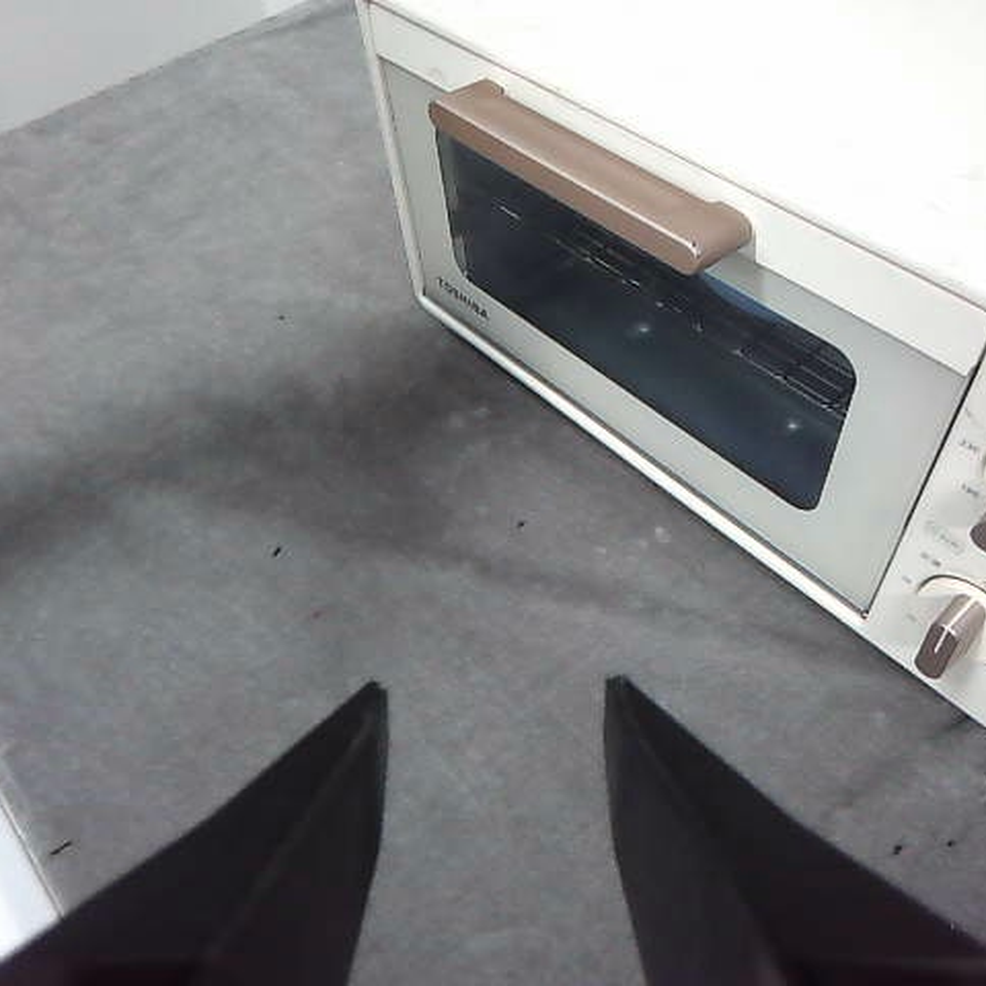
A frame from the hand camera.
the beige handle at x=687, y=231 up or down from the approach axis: Up.
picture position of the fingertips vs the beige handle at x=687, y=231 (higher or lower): Lower.
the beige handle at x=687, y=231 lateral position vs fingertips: Right by 2.4 inches.
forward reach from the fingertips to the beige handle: 7.8 inches.
